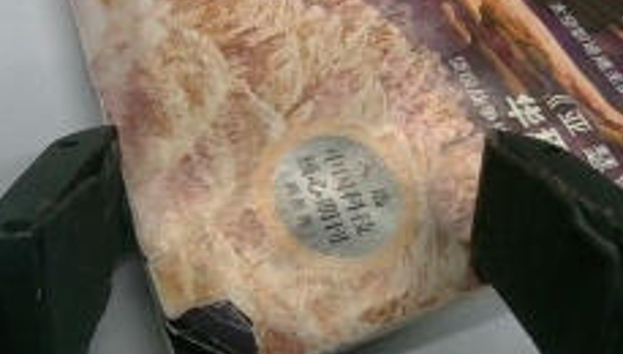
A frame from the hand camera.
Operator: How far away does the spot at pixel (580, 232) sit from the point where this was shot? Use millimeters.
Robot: 74 mm
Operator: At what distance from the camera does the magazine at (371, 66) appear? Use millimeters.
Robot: 124 mm
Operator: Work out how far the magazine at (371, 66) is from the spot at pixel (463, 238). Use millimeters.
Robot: 39 mm
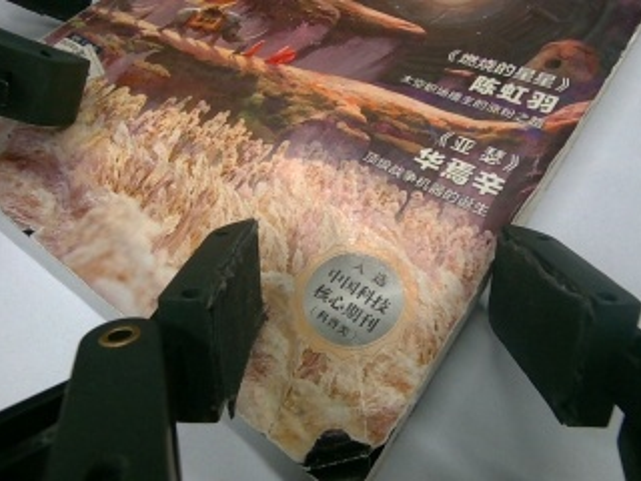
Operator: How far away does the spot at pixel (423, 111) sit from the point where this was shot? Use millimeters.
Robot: 115 mm
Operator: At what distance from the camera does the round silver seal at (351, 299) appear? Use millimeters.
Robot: 90 mm
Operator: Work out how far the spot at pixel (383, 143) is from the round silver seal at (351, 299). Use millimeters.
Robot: 43 mm
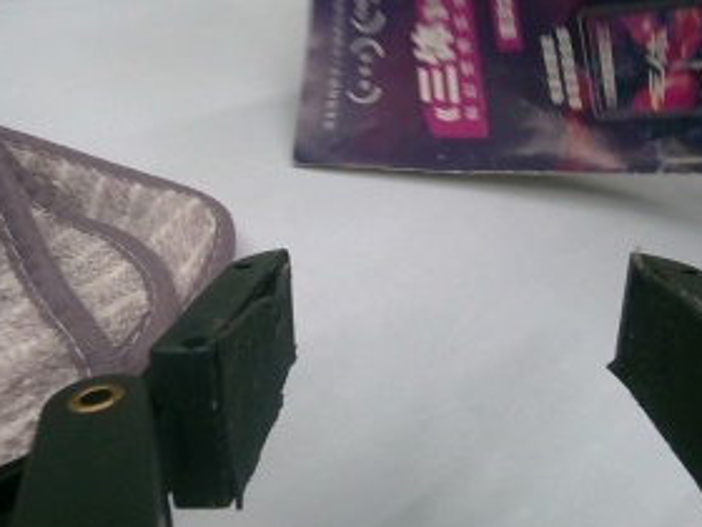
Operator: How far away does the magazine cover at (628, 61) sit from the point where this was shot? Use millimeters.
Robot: 195 mm
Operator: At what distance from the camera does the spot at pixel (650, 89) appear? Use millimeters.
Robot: 194 mm
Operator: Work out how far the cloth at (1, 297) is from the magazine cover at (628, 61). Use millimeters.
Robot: 213 mm
